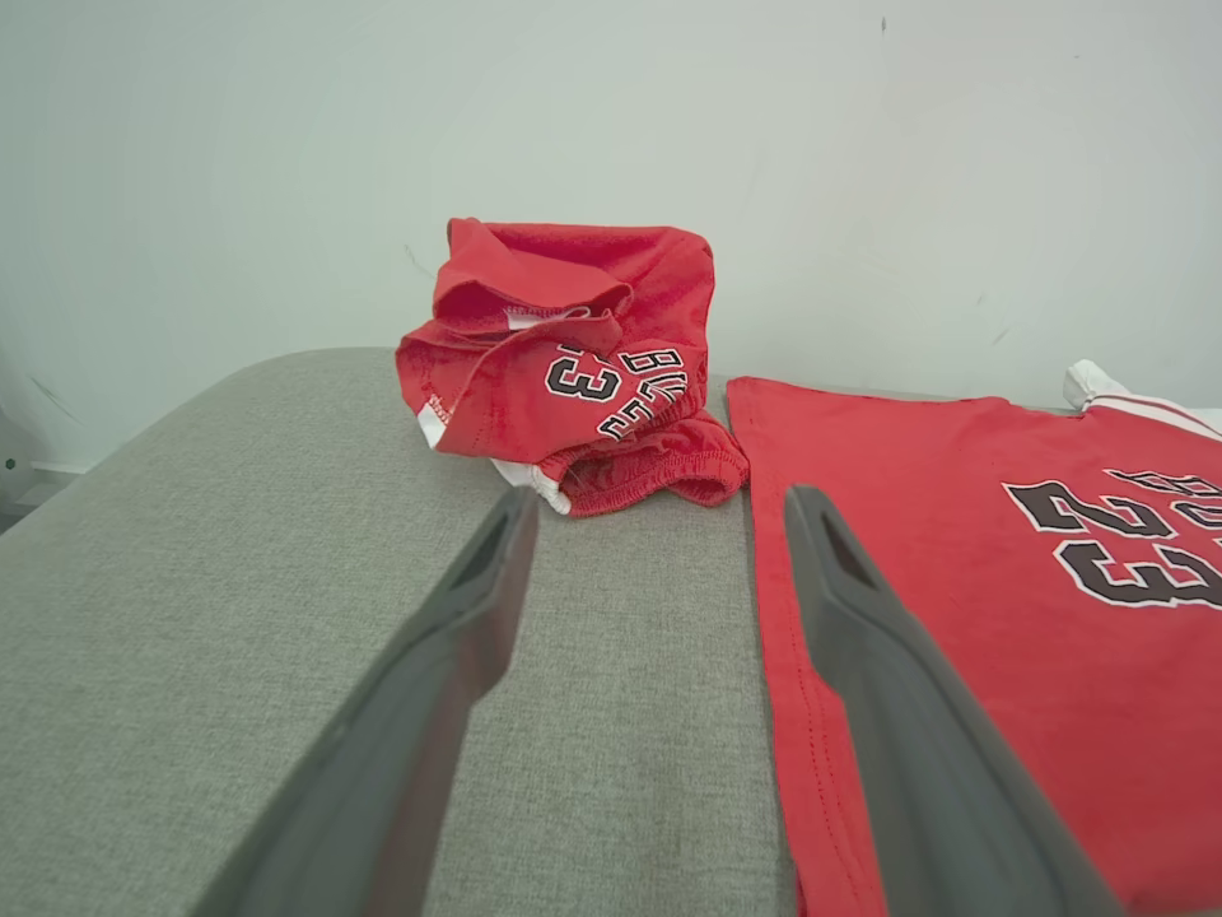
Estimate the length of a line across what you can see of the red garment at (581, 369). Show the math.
Actual span ~ 14.3 cm
Opposite edges: (397, 361), (705, 375)
Span in pixels = sqrt((705 - 397)**2 + (375 - 361)**2) = 308 px
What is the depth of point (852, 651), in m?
0.078
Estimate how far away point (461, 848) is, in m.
0.168
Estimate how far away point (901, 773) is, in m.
0.064
